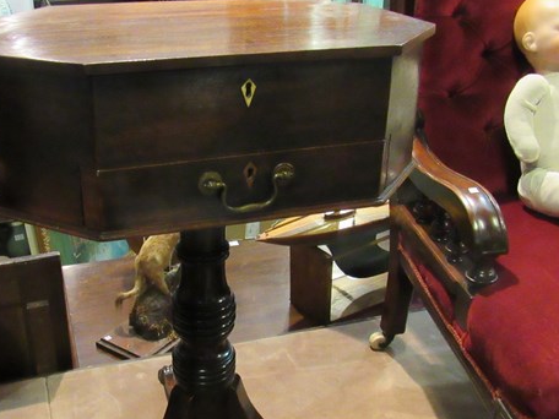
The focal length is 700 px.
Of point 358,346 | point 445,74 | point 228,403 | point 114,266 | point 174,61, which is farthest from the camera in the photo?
point 114,266

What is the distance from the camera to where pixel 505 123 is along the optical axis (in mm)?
1336

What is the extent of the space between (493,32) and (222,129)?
0.81 m

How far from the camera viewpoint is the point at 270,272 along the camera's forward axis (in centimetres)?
208

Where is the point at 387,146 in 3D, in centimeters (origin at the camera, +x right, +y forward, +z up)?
(13, 88, 8)

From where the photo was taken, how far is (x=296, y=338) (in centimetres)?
175

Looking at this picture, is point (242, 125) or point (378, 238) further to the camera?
point (378, 238)

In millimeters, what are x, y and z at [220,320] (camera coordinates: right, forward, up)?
(-94, 1091, -175)

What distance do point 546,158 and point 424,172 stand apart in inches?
11.2

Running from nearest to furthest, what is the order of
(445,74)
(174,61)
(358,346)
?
1. (174,61)
2. (445,74)
3. (358,346)

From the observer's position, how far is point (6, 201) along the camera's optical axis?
82 centimetres

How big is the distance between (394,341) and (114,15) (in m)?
1.10

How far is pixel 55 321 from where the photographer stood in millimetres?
1500

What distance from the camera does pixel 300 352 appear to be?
5.57 ft

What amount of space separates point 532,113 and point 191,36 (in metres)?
0.75

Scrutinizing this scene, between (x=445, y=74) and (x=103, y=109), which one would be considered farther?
(x=445, y=74)

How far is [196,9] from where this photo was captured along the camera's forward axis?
3.44ft

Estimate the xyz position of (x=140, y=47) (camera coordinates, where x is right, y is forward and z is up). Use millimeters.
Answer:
(-155, 772, 180)

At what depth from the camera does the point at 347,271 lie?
6.36 ft

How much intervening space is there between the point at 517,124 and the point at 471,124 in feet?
0.45

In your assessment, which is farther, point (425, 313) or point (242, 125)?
point (425, 313)

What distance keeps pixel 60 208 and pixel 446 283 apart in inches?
28.8

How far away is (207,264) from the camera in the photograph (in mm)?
1044
